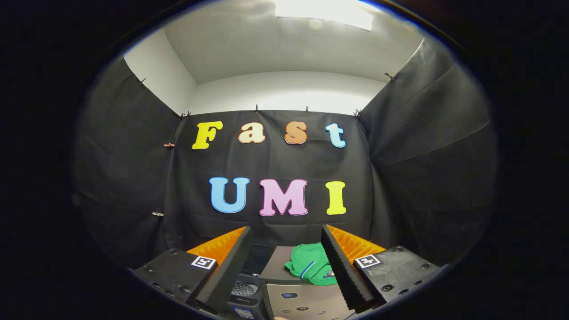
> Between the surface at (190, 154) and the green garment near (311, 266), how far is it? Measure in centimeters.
They're about 124.1 cm apart.
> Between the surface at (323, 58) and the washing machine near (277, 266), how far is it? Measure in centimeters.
They're about 250.5 cm apart.
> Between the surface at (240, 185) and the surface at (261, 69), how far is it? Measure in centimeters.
They're about 198.8 cm apart.
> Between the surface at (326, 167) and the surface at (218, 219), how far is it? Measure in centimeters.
They're about 93.1 cm apart.
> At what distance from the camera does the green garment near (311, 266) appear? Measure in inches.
Looks like 12.2 in.
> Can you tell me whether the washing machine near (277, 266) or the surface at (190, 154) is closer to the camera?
I'd say the washing machine near (277, 266).
